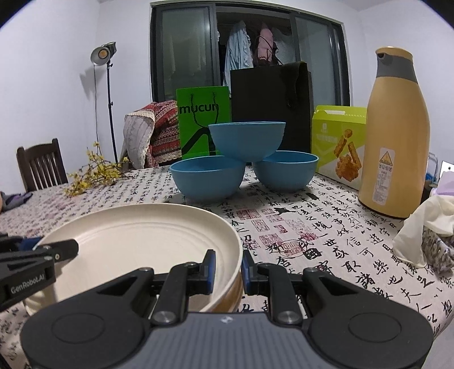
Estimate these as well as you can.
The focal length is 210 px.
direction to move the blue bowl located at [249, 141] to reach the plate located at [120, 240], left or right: left
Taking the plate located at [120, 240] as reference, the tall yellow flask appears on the right side in the photo.
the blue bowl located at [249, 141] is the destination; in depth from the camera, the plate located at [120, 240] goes farther
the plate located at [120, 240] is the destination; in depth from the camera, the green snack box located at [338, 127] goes closer
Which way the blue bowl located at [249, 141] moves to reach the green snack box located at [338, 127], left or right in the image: right.
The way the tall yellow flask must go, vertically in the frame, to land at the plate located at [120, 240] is down.
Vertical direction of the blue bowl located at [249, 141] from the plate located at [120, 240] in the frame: up
